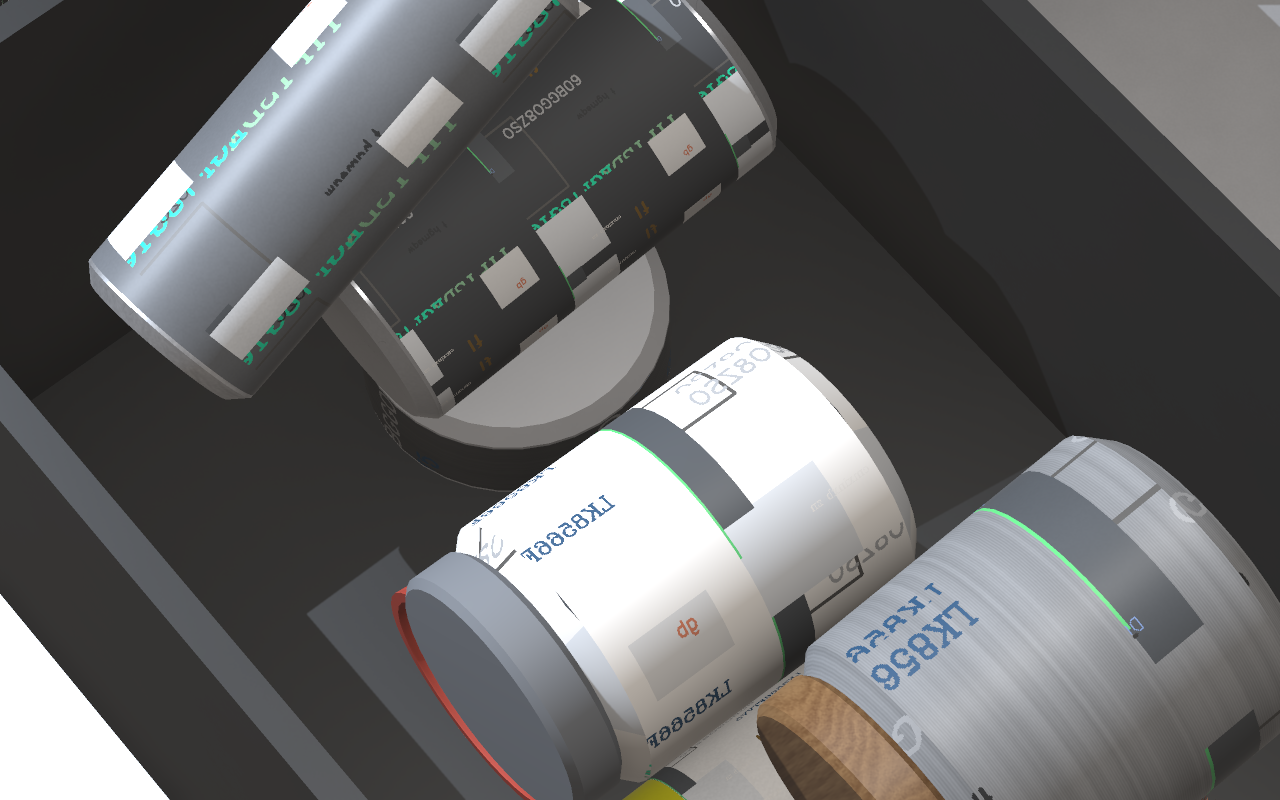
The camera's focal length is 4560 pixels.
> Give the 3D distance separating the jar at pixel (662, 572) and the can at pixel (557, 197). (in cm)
13.1 cm
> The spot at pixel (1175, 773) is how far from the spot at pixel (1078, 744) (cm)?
2.9 cm
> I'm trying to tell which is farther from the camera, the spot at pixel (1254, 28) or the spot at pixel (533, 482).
the spot at pixel (1254, 28)
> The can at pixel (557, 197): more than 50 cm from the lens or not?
yes
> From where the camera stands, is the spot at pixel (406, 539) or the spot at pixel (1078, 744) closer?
the spot at pixel (1078, 744)
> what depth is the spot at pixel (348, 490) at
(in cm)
124.1 cm
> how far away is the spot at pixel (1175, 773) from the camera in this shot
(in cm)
106.3 cm
